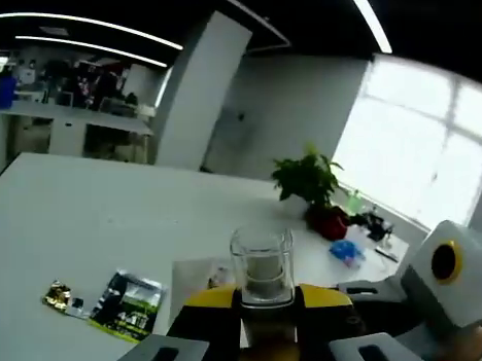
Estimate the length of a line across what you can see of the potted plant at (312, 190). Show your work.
True span: about 41.2 cm
Opposite edges: (301, 159), (329, 238)
Span in pixels = sqrt((329 - 301)^2 + (238 - 159)^2) = 84 px
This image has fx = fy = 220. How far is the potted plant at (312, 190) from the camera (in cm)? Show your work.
Depth = focal length * true span / span in pixels = 220 * 41.2 / 84 = 107.9 cm
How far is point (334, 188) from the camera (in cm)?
104.4
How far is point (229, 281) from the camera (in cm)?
28.5
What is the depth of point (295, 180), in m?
1.02
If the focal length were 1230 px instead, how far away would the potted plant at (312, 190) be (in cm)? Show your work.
Depth = focal length * true span / span in pixels = 1230 * 41.2 / 84 = 603.3 cm
